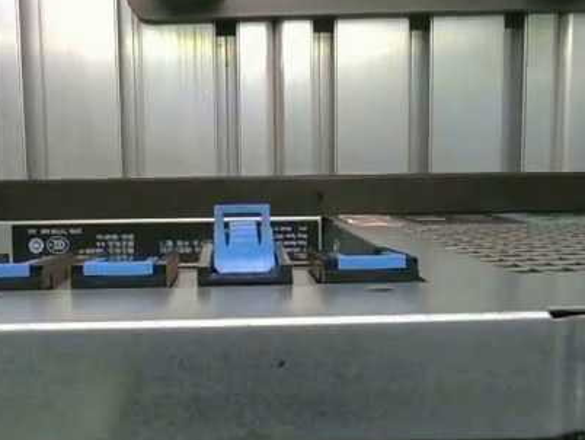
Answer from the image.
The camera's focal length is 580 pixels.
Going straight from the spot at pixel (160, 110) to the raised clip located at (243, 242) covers 5.7 inches.
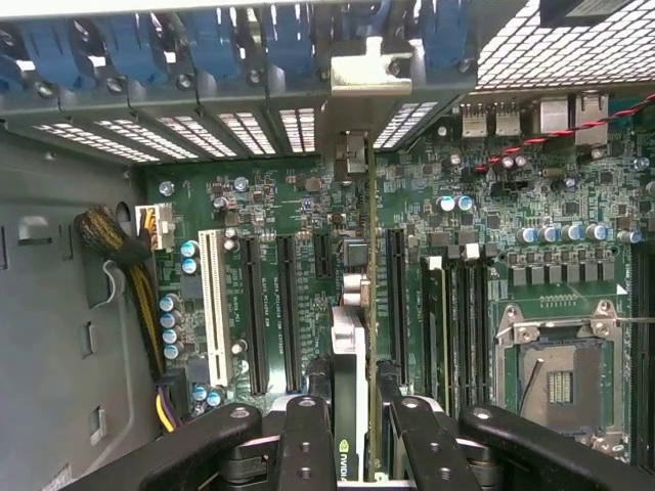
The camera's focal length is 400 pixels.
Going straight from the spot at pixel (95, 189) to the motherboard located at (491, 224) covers 8.2 inches.
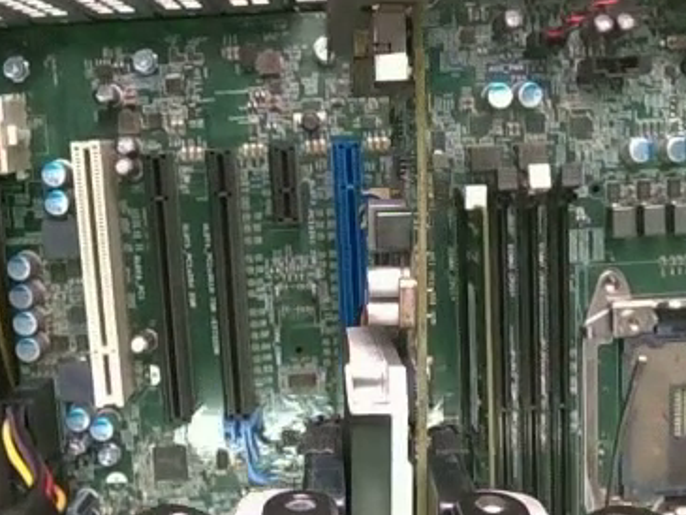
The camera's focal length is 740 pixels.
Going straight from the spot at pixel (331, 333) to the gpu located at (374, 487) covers 4.8 inches.
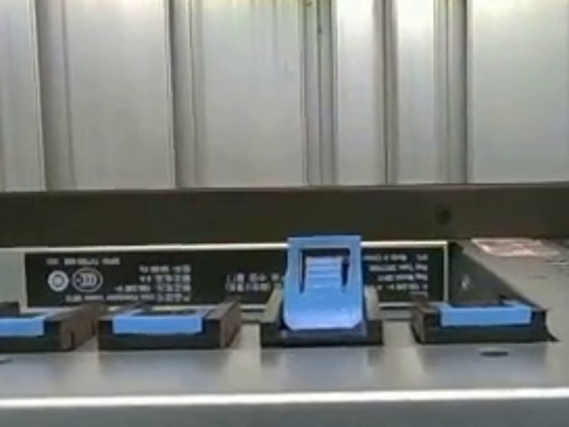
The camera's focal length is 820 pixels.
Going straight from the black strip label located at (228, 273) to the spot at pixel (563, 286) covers 4.4 inches.
